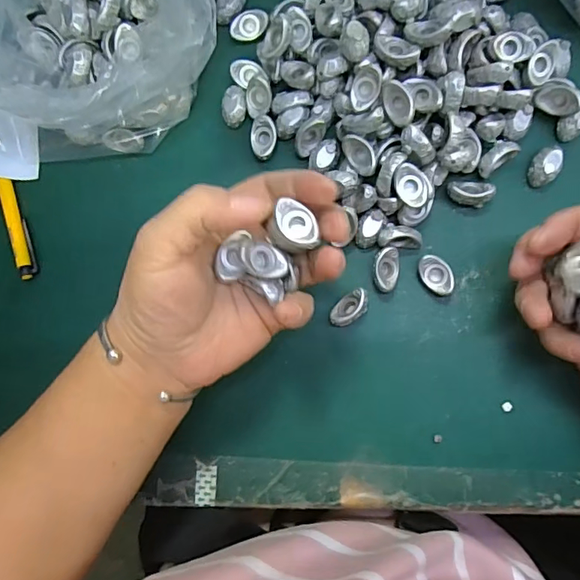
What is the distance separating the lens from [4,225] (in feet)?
1.049

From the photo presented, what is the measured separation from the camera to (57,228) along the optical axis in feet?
1.053

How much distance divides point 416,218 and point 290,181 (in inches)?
3.98

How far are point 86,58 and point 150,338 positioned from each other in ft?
0.619

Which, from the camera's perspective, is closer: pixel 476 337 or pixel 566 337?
pixel 566 337

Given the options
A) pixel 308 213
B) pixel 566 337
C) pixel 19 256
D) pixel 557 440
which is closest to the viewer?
pixel 308 213

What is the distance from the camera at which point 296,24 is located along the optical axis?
0.978 ft

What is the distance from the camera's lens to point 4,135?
31.8 centimetres

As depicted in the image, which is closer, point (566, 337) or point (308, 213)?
point (308, 213)

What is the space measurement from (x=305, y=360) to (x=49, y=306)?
0.581ft

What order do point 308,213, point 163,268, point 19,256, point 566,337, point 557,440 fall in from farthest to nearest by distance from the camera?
point 19,256 > point 557,440 > point 566,337 > point 308,213 > point 163,268

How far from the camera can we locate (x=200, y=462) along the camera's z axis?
29.5 centimetres

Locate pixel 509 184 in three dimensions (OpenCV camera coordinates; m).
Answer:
(0.138, -0.066, 0.300)

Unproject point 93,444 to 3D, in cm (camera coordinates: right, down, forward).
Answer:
(-9.1, 7.2, 22.3)

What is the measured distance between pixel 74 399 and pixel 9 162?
0.618 feet

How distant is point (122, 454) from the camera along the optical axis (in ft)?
0.745

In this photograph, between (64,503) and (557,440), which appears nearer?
(64,503)

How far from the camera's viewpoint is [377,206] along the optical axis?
0.957 feet

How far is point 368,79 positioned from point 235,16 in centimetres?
10.6

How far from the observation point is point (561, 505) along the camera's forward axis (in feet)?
0.901

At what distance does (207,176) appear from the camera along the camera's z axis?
323 mm

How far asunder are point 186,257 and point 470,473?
0.207m

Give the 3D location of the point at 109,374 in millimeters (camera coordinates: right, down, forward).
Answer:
(-84, 39, 222)
